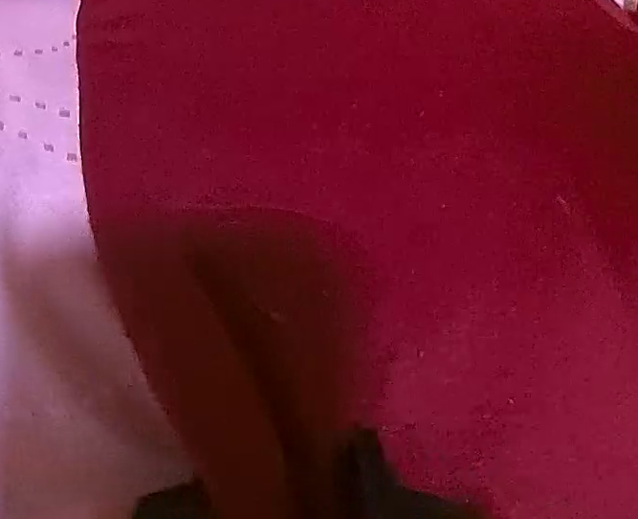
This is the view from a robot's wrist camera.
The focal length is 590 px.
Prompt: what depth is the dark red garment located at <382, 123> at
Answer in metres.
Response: around 0.196 meters

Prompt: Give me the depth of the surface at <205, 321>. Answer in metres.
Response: around 0.125 meters

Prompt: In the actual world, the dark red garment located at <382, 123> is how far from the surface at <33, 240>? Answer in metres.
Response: around 0.119 meters

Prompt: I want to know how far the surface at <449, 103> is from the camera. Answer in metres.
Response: around 0.219 meters

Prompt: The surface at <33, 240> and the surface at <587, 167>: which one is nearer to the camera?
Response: the surface at <33, 240>

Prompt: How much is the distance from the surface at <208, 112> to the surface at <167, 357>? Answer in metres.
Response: around 0.088 meters

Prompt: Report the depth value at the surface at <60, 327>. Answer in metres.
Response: around 0.120 meters

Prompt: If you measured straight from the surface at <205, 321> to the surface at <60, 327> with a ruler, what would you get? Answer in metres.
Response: around 0.033 meters

